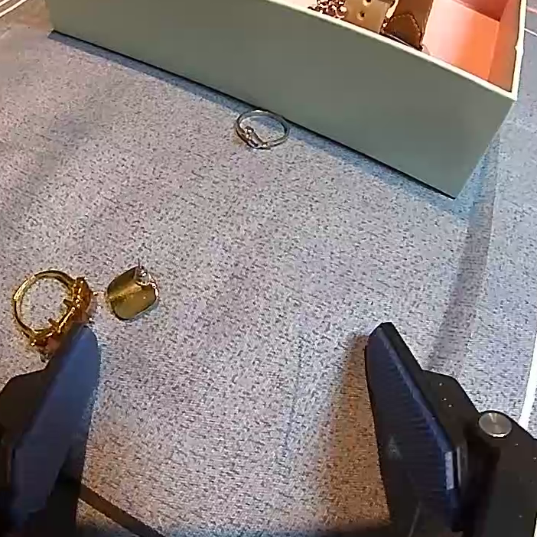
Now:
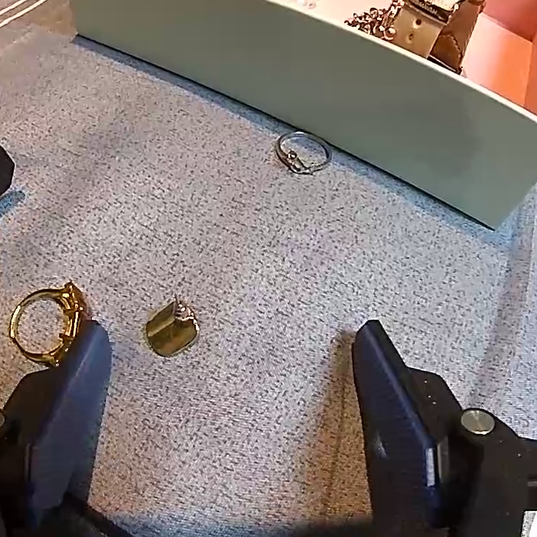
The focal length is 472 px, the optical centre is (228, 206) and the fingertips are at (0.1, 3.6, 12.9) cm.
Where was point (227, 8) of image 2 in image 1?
out of view
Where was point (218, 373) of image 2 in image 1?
[175, 335]
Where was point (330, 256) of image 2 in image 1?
[285, 223]
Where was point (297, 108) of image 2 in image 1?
[259, 88]
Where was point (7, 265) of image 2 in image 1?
out of view
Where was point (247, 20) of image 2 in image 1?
[214, 9]
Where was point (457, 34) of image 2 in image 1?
[417, 14]
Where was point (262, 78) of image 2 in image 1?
[227, 62]
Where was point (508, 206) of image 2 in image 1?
[465, 172]
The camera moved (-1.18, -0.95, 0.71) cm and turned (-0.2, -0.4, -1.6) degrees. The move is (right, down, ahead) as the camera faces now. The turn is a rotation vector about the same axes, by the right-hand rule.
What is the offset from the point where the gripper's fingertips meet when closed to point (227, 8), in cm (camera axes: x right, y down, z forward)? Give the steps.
Same point in image 1: out of view, so can't triangulate
Depth by eye ≈ 14.4 cm
Right of the camera ≈ 0.0 cm
Down from the camera ≈ -6.4 cm
From the fingertips = (right, down, depth) − fingertips = (0.0, -6.4, 14.4) − (0.1, 3.6, 12.9) = (-0.1, -10.0, 1.5) cm
Between the fingers? no
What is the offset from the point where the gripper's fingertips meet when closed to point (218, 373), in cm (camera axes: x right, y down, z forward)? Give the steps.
Same point in image 1: (175, 335)
Lens distortion: small
Corrected for the turn = (175, 335) rotated by (0.2, 0.4, 1.6) degrees = (175, 332)
Disparity in x = 175 − 218 = -43 px
Pixels from centre = 175 − 228 = -53 px
Depth = (focal length × move right − pixels from centre × move ahead) ÷ disparity = (472 × (-1.18) − (-53) × 0.71) ÷ (-43) = (-556.96 − (-37.63)) ÷ (-43) = -519.33 ÷ (-43) = 12.1 cm
Right of the camera ≈ -0.3 cm
Down from the camera ≈ 4.5 cm
From the fingertips = (right, down, depth) − fingertips = (-0.3, 4.5, 12.1) − (0.1, 3.6, 12.9) = (-0.4, 0.9, -0.8) cm
Between the fingers? yes
